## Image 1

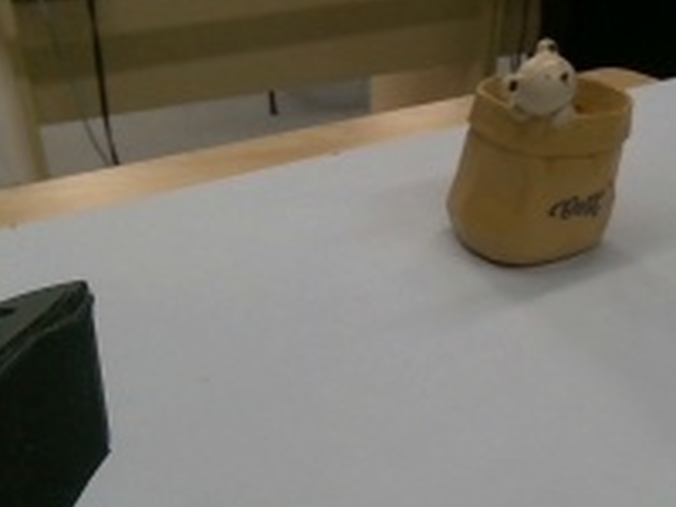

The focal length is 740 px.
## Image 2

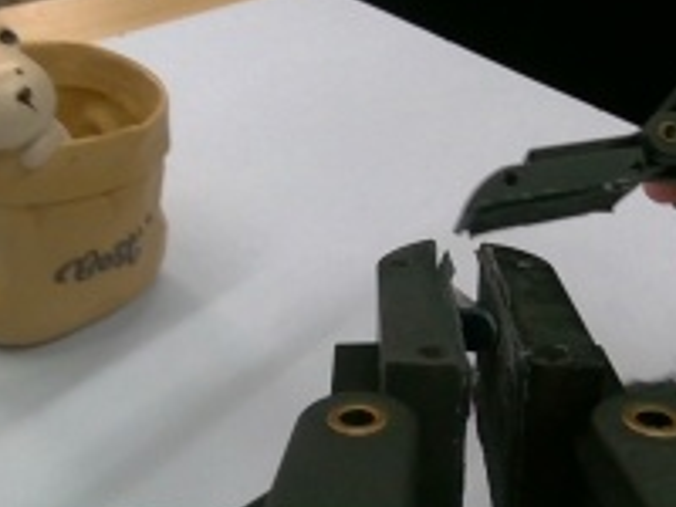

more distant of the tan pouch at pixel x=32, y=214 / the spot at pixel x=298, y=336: spot at pixel x=298, y=336
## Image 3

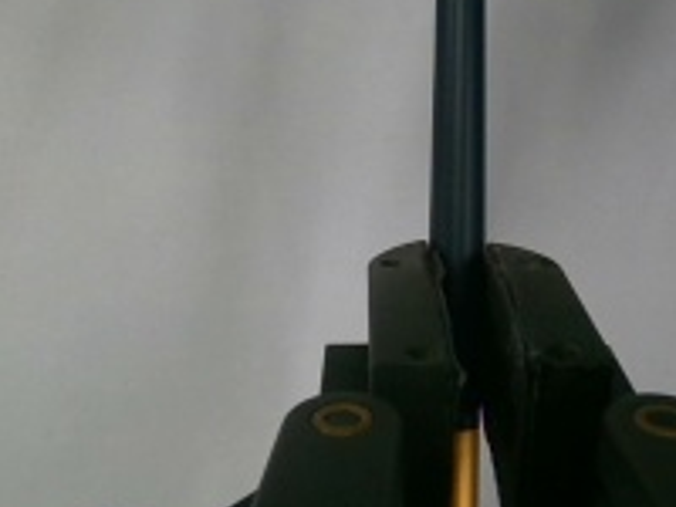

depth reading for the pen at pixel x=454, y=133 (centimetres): 9.0
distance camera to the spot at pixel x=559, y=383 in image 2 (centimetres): 7.8
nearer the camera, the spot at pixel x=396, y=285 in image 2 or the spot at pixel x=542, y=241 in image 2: spot at pixel x=396, y=285 in image 2
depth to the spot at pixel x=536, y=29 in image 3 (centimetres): 16.8
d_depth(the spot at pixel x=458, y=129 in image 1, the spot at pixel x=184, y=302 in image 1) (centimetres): 19.6
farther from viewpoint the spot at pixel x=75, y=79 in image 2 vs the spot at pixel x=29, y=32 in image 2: spot at pixel x=29, y=32 in image 2
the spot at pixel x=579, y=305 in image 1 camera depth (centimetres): 33.4
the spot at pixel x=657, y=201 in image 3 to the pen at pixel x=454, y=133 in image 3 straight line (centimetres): 9.5
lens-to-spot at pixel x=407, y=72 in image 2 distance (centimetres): 49.0
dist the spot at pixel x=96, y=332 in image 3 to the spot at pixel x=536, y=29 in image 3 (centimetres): 12.0
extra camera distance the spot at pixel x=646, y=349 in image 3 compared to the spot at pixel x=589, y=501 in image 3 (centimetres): 8.8
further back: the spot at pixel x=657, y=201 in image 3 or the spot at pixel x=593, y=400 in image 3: spot at pixel x=657, y=201 in image 3
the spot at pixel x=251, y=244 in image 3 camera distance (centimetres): 16.5
